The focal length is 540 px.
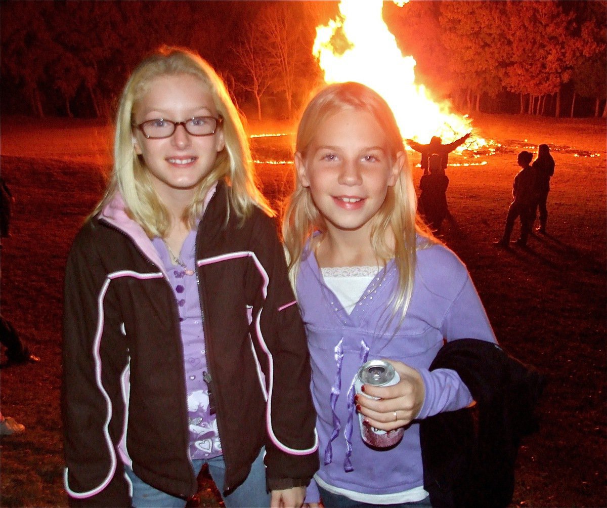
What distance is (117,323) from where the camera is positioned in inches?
80.0

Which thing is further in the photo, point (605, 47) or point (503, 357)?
point (605, 47)

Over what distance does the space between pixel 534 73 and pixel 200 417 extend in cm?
3945

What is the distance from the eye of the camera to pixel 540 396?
1.91m

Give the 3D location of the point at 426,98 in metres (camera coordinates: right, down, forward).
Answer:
(3.68, -4.64, 16.16)

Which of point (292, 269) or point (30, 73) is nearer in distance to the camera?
point (292, 269)

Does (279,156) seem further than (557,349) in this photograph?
Yes

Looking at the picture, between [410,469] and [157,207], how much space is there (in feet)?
4.76

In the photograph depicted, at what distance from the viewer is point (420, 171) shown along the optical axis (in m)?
18.0

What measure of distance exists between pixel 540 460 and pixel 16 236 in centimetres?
961

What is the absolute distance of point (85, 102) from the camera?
44.4 m

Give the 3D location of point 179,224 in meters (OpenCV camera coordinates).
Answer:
(-0.53, -0.12, 2.29)

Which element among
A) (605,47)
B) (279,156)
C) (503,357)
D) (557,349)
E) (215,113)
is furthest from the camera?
(605,47)

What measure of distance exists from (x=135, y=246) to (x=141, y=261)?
0.06m

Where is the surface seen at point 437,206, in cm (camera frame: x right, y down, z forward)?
(251, -90, 1015)

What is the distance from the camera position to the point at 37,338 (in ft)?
20.0

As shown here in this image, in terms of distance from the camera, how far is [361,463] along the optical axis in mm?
2109

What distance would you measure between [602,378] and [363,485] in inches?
156

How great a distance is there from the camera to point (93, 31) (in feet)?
129

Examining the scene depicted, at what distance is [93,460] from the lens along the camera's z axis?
1.99 m

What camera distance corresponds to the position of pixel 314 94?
2344 mm

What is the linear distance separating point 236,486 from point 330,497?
380mm

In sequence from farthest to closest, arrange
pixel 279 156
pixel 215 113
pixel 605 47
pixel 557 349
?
pixel 605 47 → pixel 279 156 → pixel 557 349 → pixel 215 113
